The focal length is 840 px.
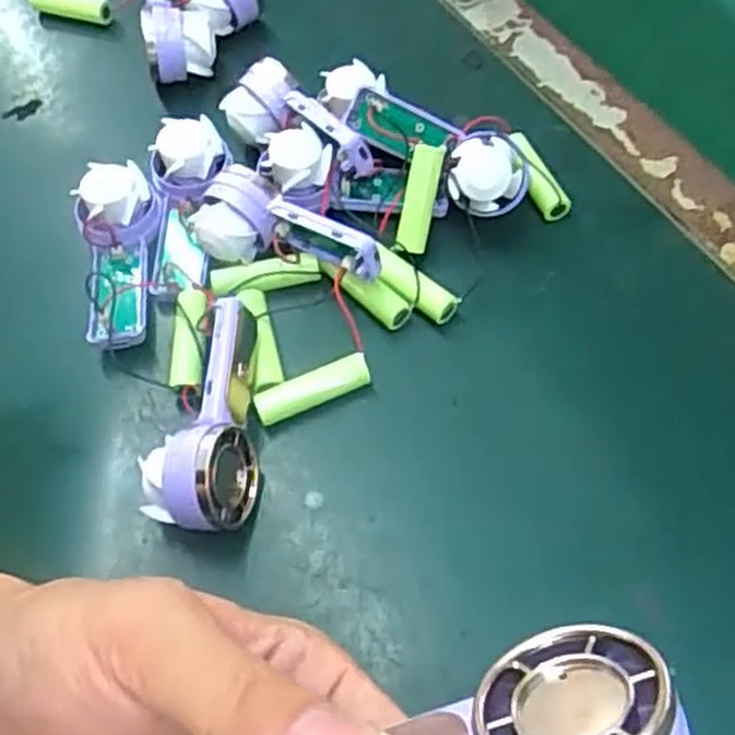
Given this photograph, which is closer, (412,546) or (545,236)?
(412,546)

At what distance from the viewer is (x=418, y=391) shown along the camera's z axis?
367 mm

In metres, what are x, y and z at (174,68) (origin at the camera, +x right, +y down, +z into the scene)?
(-0.108, -0.168, 0.469)

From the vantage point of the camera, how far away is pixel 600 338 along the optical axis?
1.244ft

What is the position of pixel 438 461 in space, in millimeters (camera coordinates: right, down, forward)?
(30, 39, 352)

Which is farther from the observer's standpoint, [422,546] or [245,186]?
[245,186]

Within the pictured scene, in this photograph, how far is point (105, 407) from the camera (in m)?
0.370

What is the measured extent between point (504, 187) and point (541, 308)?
0.058m

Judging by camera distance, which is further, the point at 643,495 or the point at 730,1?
the point at 730,1

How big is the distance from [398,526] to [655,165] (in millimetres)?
230

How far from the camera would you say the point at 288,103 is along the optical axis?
16.39 inches

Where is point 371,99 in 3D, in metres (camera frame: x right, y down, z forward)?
(0.002, -0.131, 0.405)

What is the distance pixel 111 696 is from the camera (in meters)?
0.187

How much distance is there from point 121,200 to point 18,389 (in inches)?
3.88

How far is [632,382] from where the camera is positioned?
0.367 m

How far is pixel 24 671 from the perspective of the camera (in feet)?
0.633

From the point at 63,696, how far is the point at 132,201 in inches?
10.31

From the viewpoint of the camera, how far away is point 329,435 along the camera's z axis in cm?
36.0

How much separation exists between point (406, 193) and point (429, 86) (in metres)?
0.125

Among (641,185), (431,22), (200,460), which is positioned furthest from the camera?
(431,22)

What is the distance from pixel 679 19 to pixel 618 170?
0.195m

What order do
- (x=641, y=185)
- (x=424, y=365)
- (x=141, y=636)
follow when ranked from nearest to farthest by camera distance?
(x=141, y=636) < (x=424, y=365) < (x=641, y=185)

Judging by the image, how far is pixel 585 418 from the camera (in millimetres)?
361
